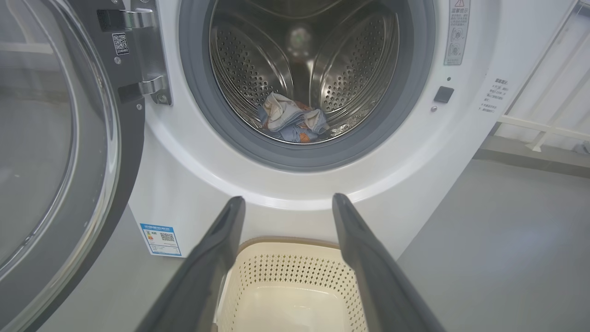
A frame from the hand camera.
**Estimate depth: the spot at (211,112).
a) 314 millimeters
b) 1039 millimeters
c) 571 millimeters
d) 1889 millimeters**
a

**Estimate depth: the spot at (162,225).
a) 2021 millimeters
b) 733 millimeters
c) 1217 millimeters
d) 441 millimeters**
d

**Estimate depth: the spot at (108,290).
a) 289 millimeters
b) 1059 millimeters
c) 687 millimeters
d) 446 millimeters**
d

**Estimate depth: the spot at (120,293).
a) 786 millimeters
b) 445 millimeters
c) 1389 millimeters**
b

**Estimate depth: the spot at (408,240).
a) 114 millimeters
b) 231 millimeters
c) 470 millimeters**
c

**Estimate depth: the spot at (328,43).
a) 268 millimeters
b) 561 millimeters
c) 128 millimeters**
b

